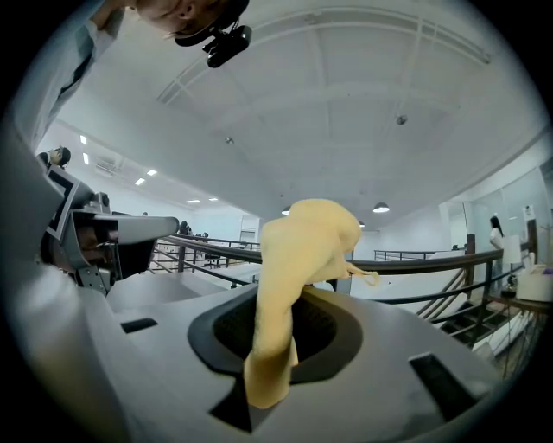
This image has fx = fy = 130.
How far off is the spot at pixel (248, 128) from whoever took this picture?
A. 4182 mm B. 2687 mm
B.
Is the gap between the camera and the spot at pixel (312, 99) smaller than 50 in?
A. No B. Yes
A.
